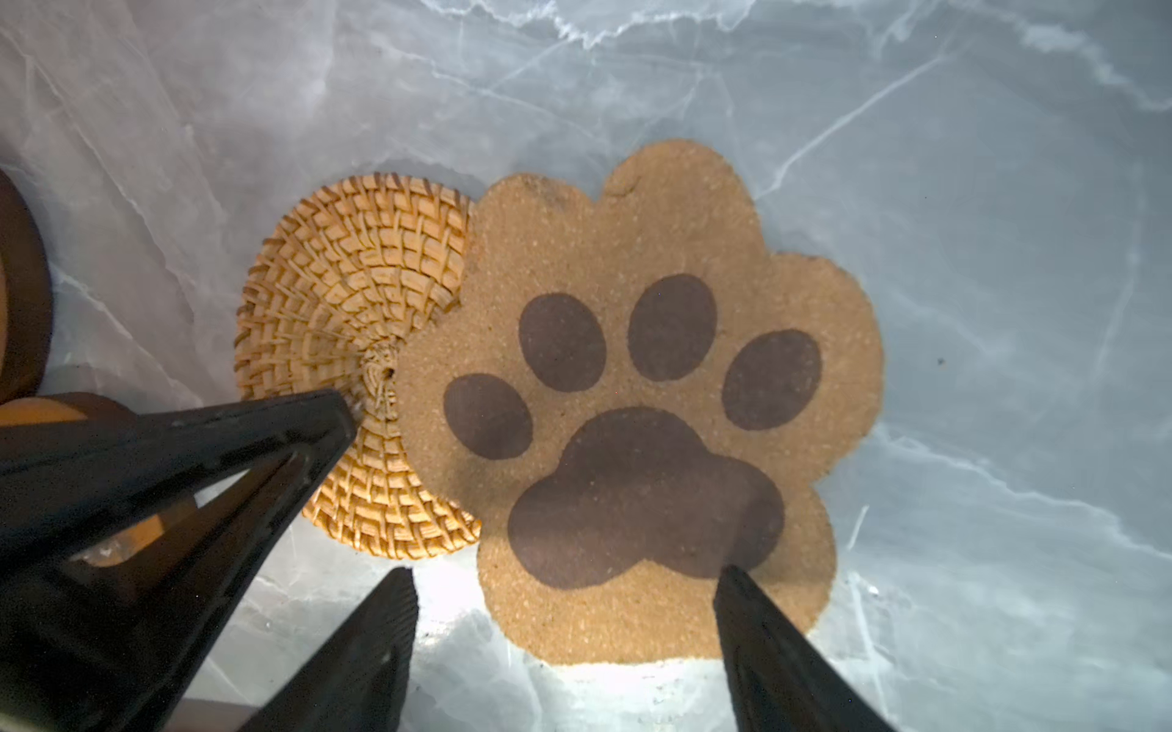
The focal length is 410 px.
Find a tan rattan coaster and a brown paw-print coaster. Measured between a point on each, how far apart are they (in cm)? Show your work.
Tan rattan coaster: pixel (356, 272), depth ~ 12.0 cm
Brown paw-print coaster: pixel (644, 385), depth ~ 10.4 cm
Offset in the image plane ~ 8.6 cm
Depth offset = 12.0 - 10.4 = 1.6 cm
Distance = sqrt(offset in the image plane**2 + depth offset**2) = sqrt(8.6**2 + 1.6**2) = 8.7 cm
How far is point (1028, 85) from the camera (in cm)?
8.9
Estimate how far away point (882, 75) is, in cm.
9.4
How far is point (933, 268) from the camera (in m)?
0.095
